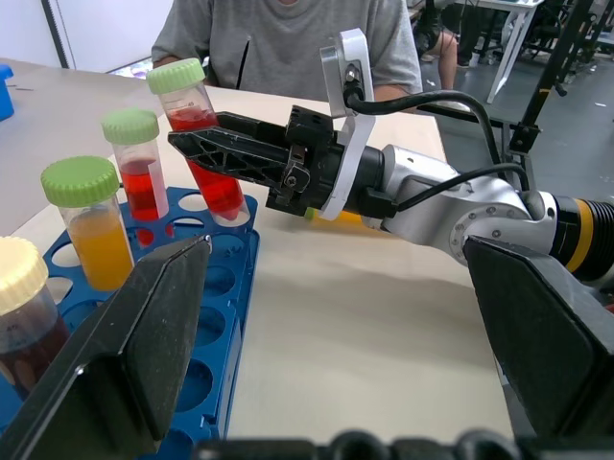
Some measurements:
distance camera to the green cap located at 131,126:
23.8 centimeters
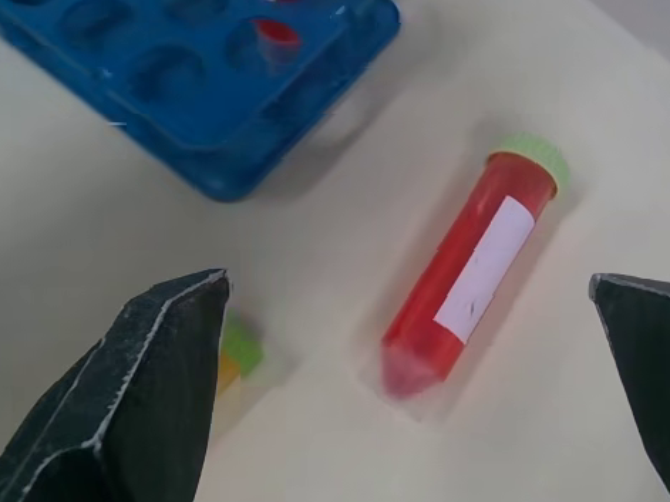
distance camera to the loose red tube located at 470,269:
21.8 centimeters
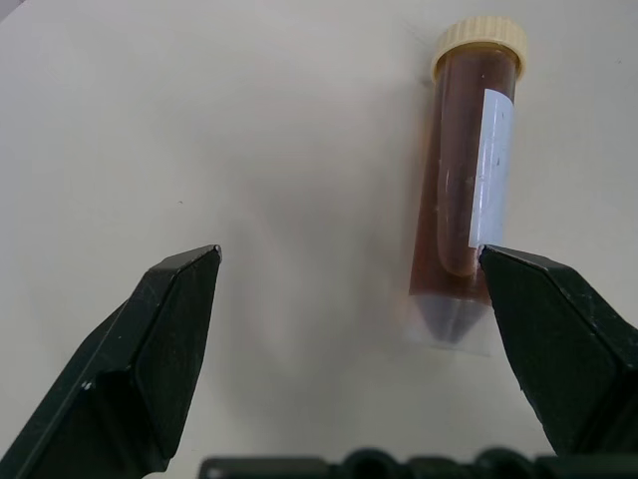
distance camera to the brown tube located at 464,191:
12.2 centimeters
